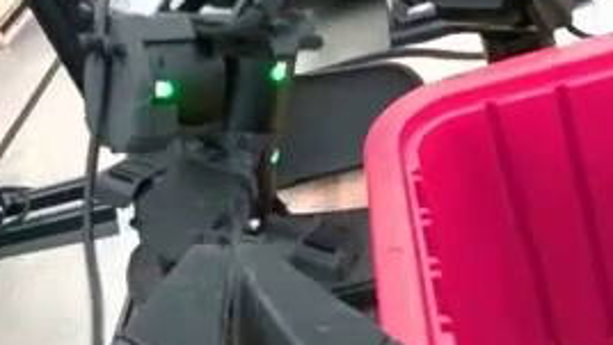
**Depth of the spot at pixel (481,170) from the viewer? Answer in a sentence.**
In this image, the depth of the spot at pixel (481,170) is roughly 16.2 in.

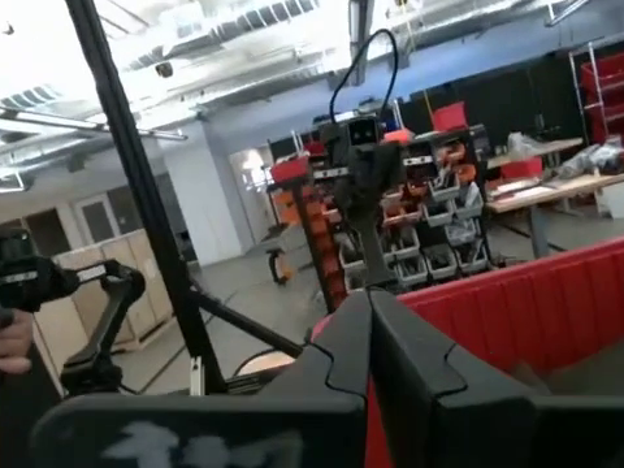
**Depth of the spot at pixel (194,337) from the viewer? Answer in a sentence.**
In this image, the depth of the spot at pixel (194,337) is roughly 31.0 in.

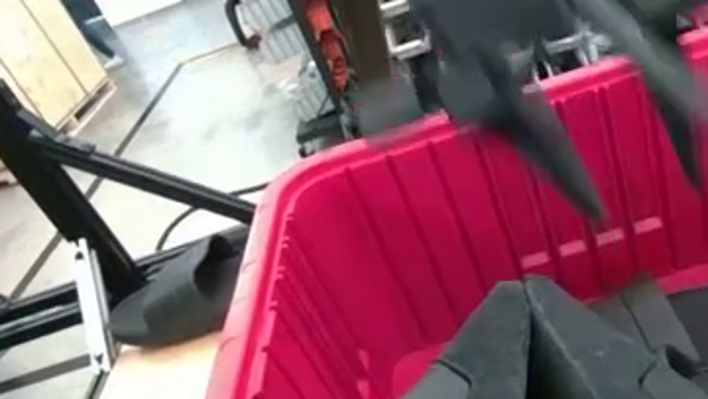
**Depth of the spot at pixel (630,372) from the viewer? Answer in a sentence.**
In this image, the depth of the spot at pixel (630,372) is roughly 2.6 in.

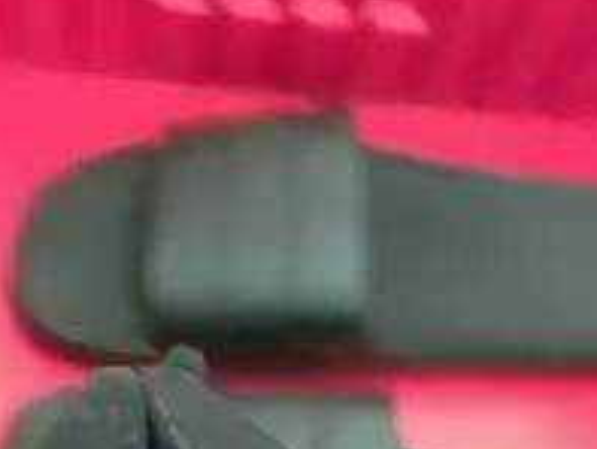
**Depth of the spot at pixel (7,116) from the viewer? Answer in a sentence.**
In this image, the depth of the spot at pixel (7,116) is roughly 18.2 in.

